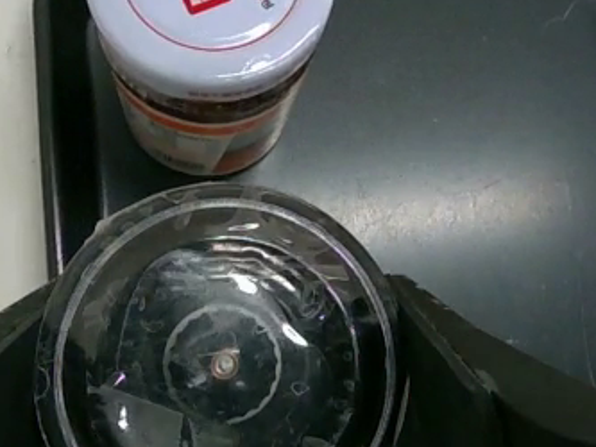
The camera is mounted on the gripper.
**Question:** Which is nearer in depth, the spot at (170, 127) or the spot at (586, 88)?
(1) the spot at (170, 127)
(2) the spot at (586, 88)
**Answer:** (1) the spot at (170, 127)

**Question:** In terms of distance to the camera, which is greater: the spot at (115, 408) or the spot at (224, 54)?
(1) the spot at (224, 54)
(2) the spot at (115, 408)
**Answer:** (1) the spot at (224, 54)

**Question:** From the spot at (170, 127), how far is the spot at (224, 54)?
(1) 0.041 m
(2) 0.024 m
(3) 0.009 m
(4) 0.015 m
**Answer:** (1) 0.041 m

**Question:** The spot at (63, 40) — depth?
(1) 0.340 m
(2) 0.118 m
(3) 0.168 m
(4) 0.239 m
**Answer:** (4) 0.239 m

